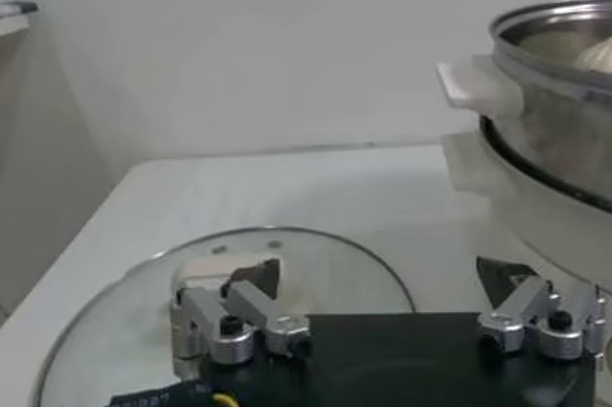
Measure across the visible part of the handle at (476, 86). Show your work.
True size ≈ 4.9 cm
Endpoints: (442, 86), (519, 86)
Apparent size = 519 - 442 = 77 px
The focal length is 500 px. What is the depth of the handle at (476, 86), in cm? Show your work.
Distance = focal length × true size / apparent size = 500 × 4.9 / 77 = 31.8 cm
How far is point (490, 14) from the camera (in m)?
0.635
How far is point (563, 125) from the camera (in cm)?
27.2
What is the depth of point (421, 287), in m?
0.434
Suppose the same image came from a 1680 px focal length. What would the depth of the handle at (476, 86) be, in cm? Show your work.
Distance = focal length × true size / apparent size = 1680 × 4.9 / 77 = 106.9 cm
